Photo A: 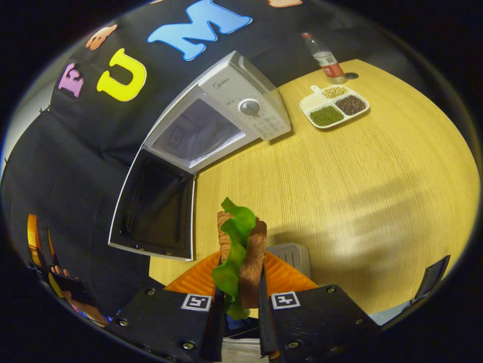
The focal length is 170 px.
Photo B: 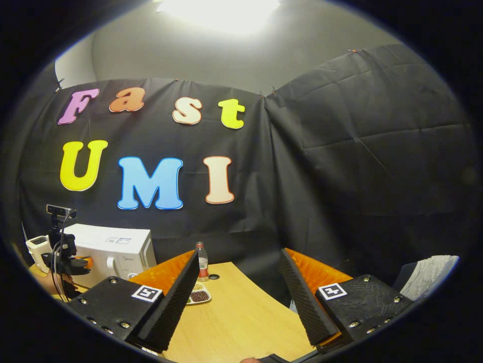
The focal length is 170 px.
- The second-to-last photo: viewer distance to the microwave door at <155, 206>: 0.394 m
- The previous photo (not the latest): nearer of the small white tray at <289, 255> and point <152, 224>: the small white tray at <289, 255>
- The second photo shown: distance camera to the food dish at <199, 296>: 0.420 m
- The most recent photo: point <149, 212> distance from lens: 0.704 m
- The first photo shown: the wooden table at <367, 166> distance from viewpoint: 0.224 m
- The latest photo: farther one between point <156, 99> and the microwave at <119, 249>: point <156, 99>
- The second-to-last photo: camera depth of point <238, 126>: 0.391 m
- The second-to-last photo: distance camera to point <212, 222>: 0.423 m
